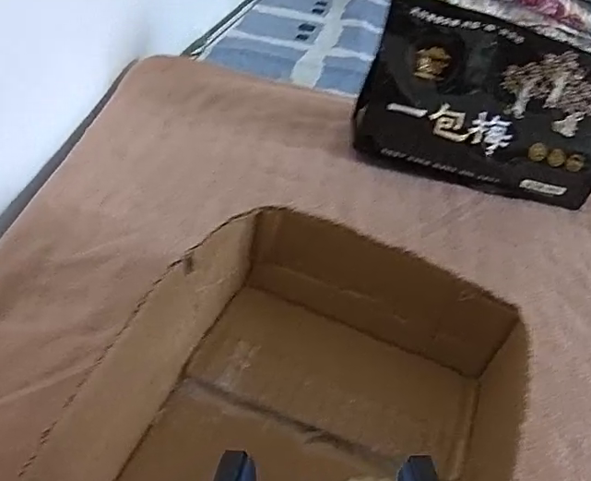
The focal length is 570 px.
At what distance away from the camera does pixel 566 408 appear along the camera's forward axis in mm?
317

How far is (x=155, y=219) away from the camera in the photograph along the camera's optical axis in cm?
39.5

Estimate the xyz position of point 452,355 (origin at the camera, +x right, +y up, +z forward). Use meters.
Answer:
(0.091, -0.066, 0.318)

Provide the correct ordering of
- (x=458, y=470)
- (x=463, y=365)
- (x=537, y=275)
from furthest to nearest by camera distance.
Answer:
(x=537, y=275) → (x=463, y=365) → (x=458, y=470)

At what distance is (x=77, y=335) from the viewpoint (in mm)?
306

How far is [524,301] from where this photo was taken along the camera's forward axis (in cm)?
38.8

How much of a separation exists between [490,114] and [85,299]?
1.158ft

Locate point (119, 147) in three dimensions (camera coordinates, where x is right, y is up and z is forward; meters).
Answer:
(-0.146, 0.080, 0.457)

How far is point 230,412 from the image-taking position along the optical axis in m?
0.28

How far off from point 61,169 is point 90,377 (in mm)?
256

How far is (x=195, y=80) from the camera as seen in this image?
55.3cm

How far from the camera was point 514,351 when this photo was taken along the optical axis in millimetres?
278

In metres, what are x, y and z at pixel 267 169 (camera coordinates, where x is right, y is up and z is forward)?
(-0.023, 0.058, 0.463)

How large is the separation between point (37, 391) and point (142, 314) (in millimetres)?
85

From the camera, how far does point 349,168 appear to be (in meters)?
0.48

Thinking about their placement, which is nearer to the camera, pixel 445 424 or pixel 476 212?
pixel 445 424

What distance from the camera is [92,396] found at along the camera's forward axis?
0.22 m

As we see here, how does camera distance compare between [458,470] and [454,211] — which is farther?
[454,211]

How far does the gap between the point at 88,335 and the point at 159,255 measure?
0.08 meters

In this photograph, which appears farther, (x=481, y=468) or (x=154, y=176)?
(x=154, y=176)

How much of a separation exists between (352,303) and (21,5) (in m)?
0.30

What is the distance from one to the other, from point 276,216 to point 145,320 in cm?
10.0

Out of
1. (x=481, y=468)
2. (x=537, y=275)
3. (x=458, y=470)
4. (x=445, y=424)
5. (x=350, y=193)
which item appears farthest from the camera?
(x=350, y=193)
